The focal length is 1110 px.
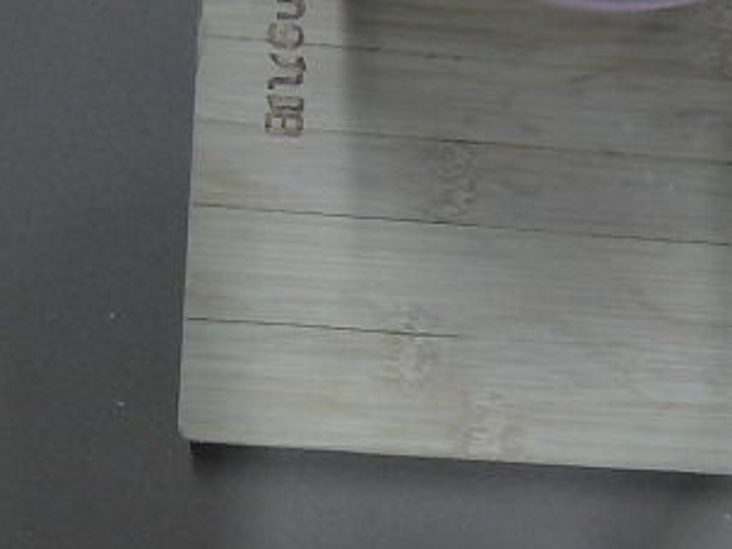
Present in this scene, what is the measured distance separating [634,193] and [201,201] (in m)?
0.117

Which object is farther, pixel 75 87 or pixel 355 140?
pixel 75 87

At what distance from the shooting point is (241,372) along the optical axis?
0.308 metres

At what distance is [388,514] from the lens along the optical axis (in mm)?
322

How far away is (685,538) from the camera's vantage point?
31.5cm

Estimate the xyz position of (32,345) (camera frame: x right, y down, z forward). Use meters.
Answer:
(-0.094, 0.021, 0.330)

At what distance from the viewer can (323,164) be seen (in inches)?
12.08

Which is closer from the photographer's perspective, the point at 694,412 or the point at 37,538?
the point at 694,412

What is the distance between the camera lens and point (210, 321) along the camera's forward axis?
1.014 ft

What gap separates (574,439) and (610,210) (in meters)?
0.064

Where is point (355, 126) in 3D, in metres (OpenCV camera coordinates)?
(-0.003, -0.040, 0.306)

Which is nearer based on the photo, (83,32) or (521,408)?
(521,408)

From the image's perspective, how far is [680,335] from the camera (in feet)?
0.983

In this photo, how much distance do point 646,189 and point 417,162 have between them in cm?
6.3

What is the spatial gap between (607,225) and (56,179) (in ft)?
0.510

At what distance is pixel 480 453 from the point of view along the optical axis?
30.4 centimetres

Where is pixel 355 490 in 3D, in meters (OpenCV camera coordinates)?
(-0.003, 0.063, 0.322)

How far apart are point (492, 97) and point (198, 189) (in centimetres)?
8.3

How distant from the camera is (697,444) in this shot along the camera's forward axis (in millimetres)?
299

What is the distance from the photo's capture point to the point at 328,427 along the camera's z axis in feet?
1.006

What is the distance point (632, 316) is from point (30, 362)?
0.561ft
